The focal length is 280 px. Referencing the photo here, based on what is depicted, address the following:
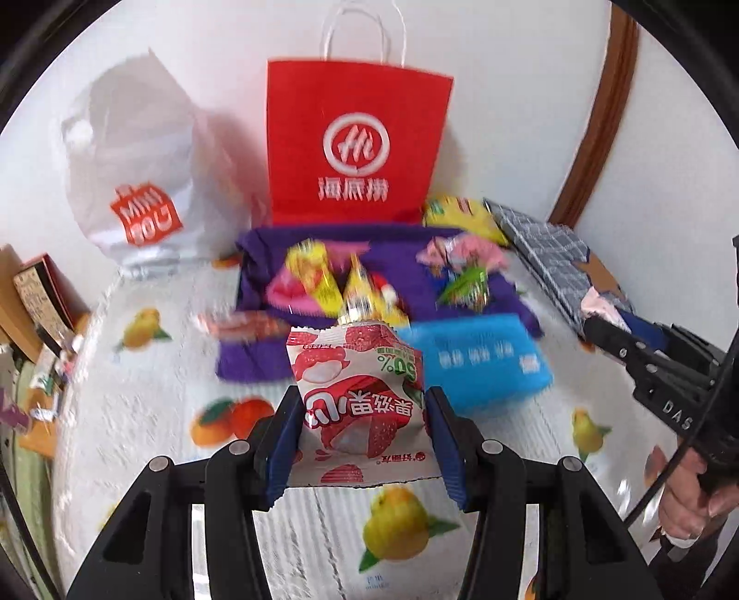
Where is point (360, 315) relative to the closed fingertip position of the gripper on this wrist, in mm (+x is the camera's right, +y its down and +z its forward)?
(-4, -39, 125)

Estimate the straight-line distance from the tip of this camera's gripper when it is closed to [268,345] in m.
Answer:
0.137

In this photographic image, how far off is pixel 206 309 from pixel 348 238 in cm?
22.0

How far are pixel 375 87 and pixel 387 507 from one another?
0.431 meters

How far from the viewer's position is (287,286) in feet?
0.989

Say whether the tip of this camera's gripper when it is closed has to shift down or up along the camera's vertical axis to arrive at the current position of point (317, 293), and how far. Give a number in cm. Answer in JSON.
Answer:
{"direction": "up", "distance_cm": 6.3}

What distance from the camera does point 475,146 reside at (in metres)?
0.438

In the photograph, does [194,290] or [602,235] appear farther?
[602,235]

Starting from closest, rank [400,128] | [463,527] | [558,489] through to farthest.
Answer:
[558,489] → [463,527] → [400,128]

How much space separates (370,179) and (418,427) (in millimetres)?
342

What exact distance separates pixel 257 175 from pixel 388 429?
0.444 meters

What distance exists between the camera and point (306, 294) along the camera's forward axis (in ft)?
0.982

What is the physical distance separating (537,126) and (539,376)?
0.530 m

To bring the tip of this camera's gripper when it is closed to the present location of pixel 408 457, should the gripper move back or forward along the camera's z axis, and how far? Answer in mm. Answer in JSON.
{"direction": "back", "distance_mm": 34}

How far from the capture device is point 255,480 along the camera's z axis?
0.215 ft

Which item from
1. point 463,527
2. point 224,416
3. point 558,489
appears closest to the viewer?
point 558,489

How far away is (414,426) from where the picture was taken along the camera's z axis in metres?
0.100

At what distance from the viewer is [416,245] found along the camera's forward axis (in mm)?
423

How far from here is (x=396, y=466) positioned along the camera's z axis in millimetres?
96

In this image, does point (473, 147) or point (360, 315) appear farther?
point (473, 147)

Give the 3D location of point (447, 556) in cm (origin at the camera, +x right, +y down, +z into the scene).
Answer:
(6.5, 18.4, 15.8)

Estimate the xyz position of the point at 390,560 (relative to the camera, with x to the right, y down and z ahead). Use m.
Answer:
(0.020, 0.179, 0.155)

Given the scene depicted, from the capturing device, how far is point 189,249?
0.324 m

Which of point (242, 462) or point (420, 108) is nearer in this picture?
point (242, 462)

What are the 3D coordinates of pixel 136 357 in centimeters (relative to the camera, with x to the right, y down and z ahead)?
(-25.9, 4.3, 24.4)

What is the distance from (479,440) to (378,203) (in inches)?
14.44

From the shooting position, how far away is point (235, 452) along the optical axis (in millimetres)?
71
